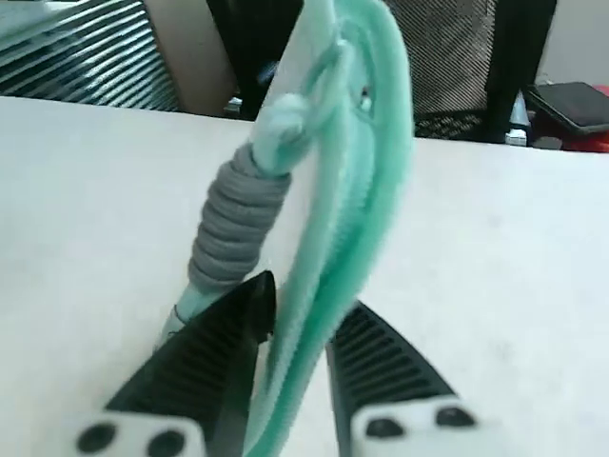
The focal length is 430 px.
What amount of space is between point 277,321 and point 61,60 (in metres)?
0.93

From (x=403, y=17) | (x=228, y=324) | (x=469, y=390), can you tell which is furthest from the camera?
(x=403, y=17)

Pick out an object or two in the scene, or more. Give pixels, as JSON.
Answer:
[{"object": "grey-gripped pen", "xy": [232, 214]}]

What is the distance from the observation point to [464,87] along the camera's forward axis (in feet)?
2.02

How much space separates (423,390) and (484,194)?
1.134ft

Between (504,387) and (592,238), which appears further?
(592,238)

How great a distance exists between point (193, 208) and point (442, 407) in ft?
1.13

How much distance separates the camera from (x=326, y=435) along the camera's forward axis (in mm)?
234

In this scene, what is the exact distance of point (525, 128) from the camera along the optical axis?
64.5 centimetres

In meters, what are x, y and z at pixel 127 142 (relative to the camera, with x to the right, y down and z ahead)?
(-0.215, -0.100, 0.498)

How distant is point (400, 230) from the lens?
1.193 feet

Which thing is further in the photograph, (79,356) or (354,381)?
(79,356)

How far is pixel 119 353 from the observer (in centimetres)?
27.6

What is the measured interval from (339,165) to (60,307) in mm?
289

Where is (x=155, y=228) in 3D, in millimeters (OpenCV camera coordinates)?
(-138, -1, 375)

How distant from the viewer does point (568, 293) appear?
12.08 inches

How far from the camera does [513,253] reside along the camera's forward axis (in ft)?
1.11

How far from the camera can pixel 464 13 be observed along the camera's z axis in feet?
1.81
